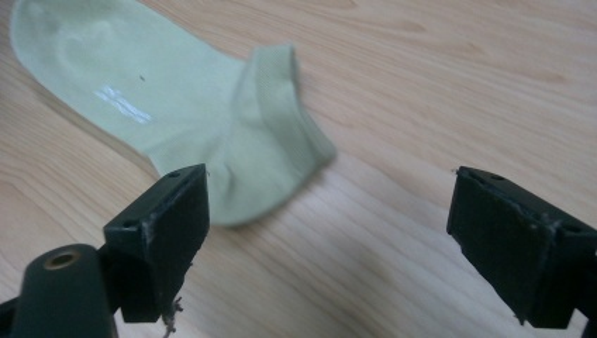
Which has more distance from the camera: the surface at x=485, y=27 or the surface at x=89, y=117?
Probably the surface at x=485, y=27.
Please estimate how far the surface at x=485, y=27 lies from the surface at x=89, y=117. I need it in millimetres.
Best guess: 249 mm.
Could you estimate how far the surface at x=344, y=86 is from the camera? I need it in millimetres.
Depth: 177 mm.
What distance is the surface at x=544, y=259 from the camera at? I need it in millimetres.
Looks like 62 mm.
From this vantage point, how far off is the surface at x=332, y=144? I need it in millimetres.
Depth: 158 mm.
